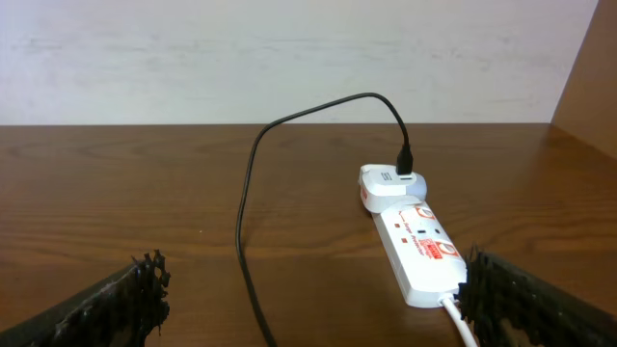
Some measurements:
To be level with the white adapter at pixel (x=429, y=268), the gripper must still advance 5.8 inches.
The side offset from the fingertips to the white adapter works out to 4.3 inches right.
